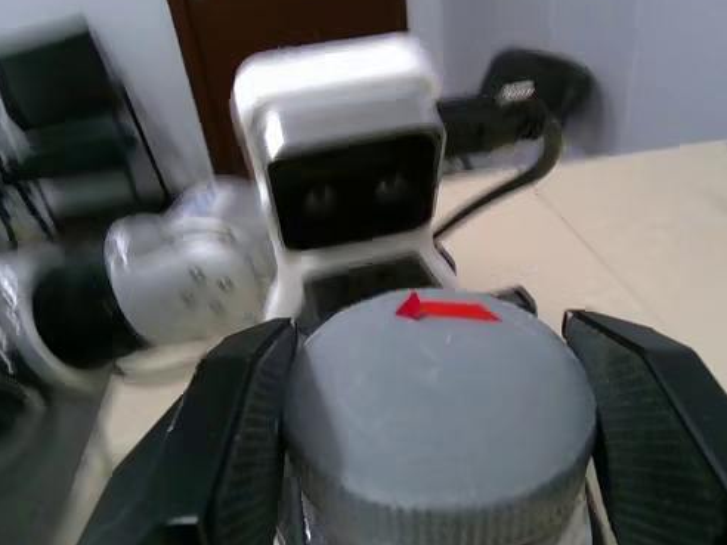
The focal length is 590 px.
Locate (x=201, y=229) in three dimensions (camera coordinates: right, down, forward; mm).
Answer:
(-67, -18, 244)

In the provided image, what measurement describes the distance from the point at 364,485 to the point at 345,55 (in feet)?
0.360

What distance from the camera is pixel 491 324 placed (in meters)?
0.095

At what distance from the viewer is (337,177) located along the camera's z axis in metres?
0.140

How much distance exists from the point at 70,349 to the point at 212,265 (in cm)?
7.7

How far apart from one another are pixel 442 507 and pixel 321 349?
3.3 centimetres

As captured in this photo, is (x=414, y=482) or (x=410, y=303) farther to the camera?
(x=410, y=303)

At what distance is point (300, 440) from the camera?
80 millimetres

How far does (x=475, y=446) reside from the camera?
75mm

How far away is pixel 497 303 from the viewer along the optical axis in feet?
0.336

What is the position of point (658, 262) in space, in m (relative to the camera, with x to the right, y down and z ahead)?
(0.246, -0.009, 0.474)

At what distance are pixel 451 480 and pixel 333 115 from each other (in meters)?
0.091

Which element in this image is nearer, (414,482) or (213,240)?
(414,482)

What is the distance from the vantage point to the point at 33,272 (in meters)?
0.257

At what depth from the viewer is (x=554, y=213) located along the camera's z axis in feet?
1.845

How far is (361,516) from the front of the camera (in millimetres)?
72

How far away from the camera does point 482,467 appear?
72 mm

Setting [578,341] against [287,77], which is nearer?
[578,341]

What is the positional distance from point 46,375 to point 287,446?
0.218 meters

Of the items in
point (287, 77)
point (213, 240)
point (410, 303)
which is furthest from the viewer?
point (213, 240)

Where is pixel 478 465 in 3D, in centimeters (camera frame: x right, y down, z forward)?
(1.5, 2.5, 7.2)

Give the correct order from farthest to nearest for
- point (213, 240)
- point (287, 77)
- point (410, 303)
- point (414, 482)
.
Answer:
point (213, 240)
point (287, 77)
point (410, 303)
point (414, 482)
